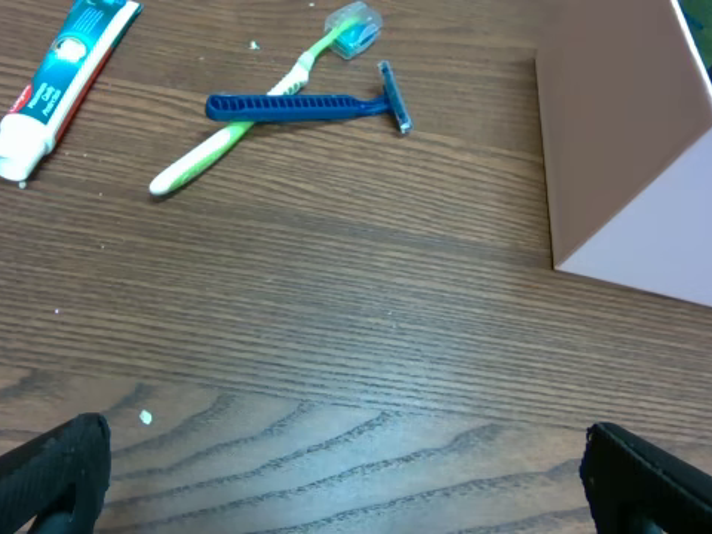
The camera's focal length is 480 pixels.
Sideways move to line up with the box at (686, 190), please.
Roughly 13.1 centimetres to the right.
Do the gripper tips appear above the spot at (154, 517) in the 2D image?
Yes.
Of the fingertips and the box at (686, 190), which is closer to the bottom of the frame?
The fingertips are nearer the bottom of the frame than the box at (686, 190).
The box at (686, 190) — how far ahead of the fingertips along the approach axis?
11.0 centimetres along the approach axis.
